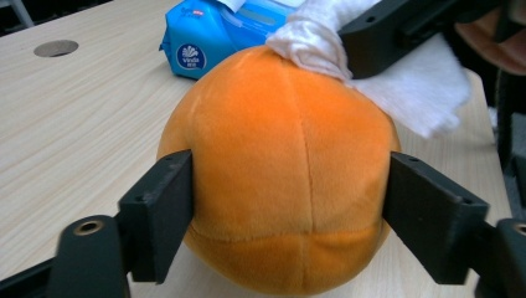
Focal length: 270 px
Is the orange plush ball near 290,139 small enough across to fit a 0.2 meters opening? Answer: yes
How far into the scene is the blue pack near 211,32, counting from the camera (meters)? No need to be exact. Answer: 0.27 meters
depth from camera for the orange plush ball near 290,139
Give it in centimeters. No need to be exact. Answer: 8 centimeters
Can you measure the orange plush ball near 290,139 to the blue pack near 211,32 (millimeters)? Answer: 229 millimeters
